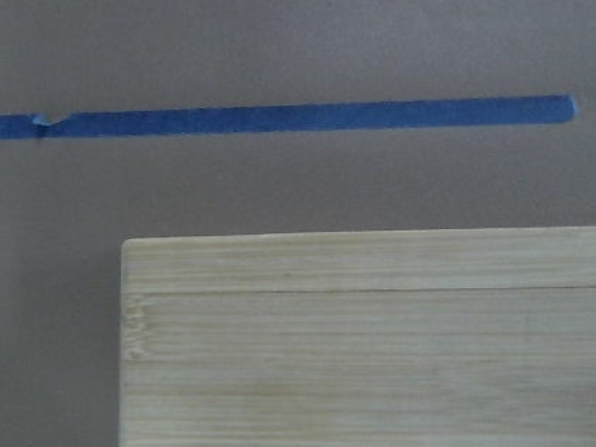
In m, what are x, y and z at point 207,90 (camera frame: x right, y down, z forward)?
(-0.035, -0.051, 0.247)

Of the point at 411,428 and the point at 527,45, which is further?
the point at 527,45

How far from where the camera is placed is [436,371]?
215 millimetres

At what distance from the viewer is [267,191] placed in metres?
0.24

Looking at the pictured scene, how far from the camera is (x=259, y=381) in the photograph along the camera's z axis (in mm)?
217

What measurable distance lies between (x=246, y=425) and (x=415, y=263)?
78 mm

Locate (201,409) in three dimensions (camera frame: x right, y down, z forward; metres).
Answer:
(-0.032, 0.063, 0.217)

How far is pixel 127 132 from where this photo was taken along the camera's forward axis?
9.71 inches

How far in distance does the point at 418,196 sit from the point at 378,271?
3.6cm

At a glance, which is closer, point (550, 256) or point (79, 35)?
point (550, 256)

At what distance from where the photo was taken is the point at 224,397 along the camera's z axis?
0.22 m

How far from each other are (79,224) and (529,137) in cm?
16.9

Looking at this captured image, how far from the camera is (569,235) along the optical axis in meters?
0.22

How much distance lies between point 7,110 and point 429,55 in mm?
164

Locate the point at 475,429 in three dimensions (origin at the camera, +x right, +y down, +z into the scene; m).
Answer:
(0.056, 0.066, 0.212)

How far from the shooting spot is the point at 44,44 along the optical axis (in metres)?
0.25

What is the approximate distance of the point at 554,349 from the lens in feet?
0.70

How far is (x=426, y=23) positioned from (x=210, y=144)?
0.09m

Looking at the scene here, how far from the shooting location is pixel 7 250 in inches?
9.60

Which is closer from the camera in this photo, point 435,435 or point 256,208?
point 435,435
